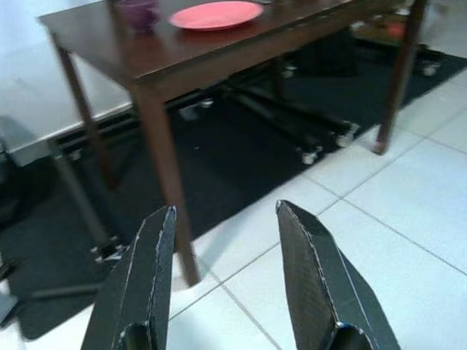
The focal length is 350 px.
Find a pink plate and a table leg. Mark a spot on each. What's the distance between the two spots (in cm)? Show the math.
Pink plate: at (228, 14), depth ≈ 80.7 cm
Table leg: at (407, 52), depth ≈ 110.3 cm
Difference across the image ≈ 59.3 cm
Depth difference = 110.3 - 80.7 = 29.6 cm
Straight-line distance = √(difference across the image² + depth difference²) = √(59.3² + 29.6²) = 66.3 cm
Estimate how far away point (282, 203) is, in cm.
10.7
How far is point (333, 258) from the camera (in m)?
0.080
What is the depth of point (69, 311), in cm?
96.7
